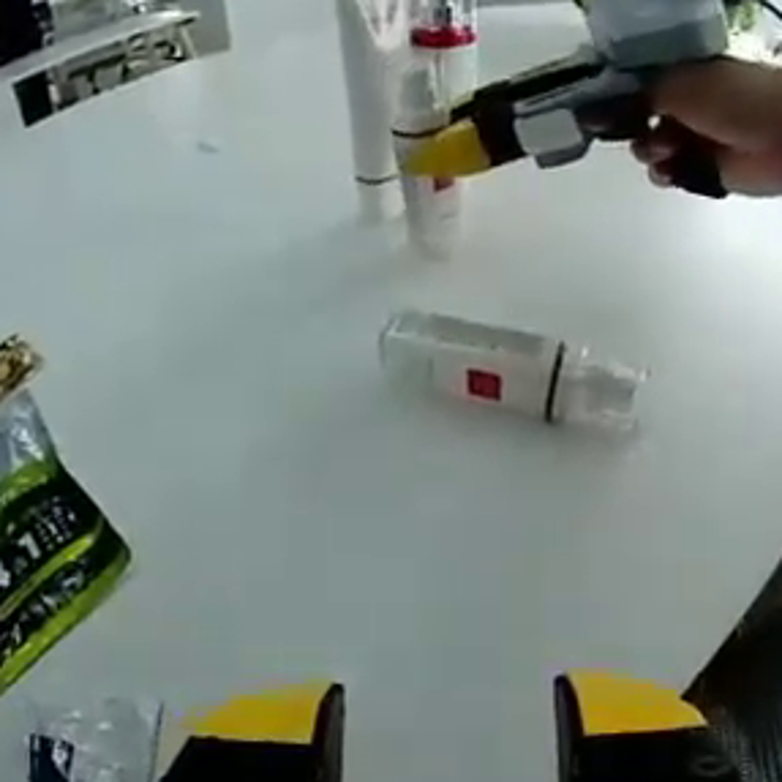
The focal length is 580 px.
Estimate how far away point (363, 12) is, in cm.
27.1
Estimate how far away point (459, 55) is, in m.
0.320
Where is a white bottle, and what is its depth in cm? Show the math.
Location: (543, 377)
Edge pixels: (383, 335), (635, 403)
Apparent size = √((635 - 383)² + (403 - 335)²) = 261 px
True size ≈ 11.8 cm
Depth = focal length × true size / apparent size = 580 × 11.8 / 261 = 26.2 cm
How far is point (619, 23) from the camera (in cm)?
21.7
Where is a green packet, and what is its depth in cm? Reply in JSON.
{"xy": [12, 554], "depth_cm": 20.3}
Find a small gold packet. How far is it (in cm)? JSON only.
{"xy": [12, 363], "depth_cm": 29.1}
